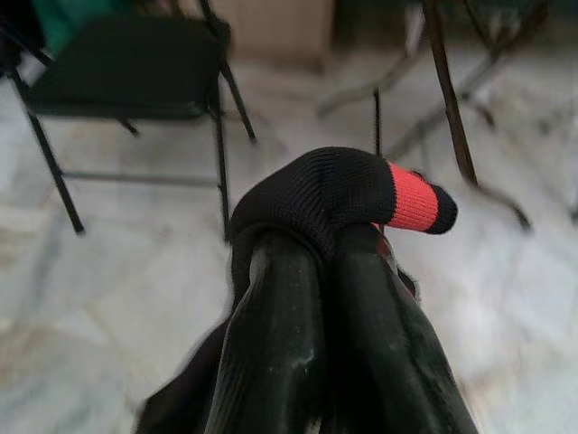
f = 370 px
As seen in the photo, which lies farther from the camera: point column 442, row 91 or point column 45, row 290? point column 45, row 290
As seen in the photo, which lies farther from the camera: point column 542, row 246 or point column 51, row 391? point column 542, row 246
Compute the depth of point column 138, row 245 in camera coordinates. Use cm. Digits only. 94.3
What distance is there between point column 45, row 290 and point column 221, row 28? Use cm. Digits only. 74.8
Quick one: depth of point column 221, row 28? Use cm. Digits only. 85.3
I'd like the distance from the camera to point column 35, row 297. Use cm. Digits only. 86.7
